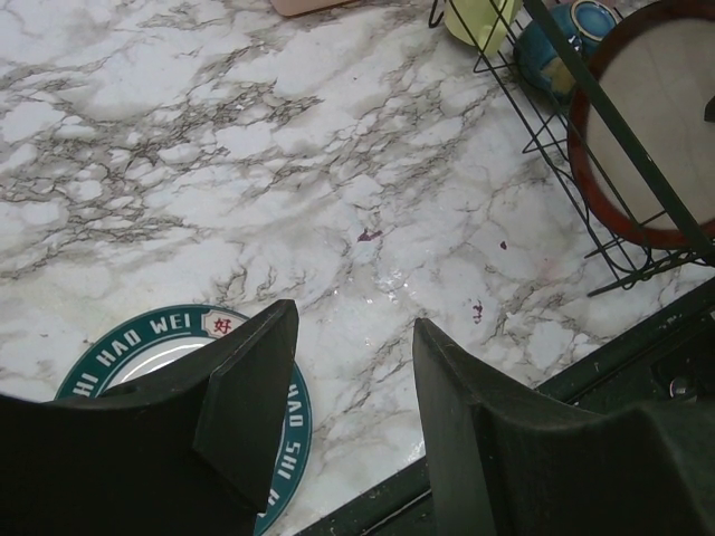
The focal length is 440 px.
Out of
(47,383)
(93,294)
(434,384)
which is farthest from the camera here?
(93,294)

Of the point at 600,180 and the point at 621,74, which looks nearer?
the point at 621,74

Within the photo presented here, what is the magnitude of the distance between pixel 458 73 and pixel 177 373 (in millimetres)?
546

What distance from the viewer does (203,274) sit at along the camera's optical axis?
1.330 feet

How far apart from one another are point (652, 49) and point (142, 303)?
508mm

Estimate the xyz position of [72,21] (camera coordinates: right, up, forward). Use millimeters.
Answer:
(-312, 272, 468)

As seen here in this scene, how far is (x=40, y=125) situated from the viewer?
425mm

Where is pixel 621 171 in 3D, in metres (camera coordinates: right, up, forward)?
(0.255, 0.099, 0.423)

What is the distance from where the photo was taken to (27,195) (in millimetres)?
401

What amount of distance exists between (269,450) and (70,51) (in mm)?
522

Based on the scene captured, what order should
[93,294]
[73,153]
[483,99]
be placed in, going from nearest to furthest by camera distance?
[93,294], [73,153], [483,99]

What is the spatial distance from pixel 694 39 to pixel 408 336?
1.170 ft

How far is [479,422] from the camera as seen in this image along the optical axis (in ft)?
0.24

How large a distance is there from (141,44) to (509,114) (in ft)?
1.41

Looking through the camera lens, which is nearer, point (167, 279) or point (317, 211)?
point (167, 279)

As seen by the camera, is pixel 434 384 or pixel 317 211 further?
pixel 317 211

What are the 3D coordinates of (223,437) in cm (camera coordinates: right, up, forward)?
(-2.8, -3.3, 8.8)

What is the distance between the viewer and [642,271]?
451 mm

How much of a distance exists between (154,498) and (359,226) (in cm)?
39.3

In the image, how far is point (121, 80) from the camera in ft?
1.49

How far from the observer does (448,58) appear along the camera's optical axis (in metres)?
0.54

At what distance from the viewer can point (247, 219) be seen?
1.410ft

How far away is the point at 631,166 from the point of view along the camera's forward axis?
1.371 feet
